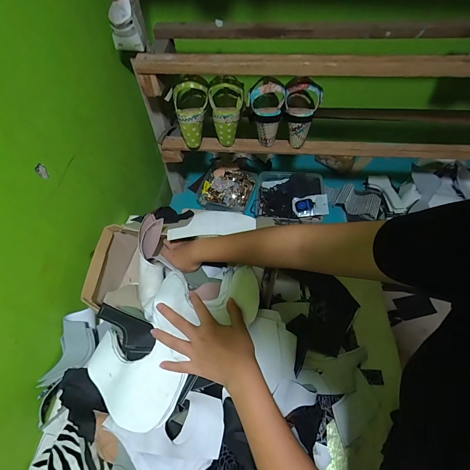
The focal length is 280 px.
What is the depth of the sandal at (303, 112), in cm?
63.5
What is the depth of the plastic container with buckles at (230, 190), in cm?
88.7
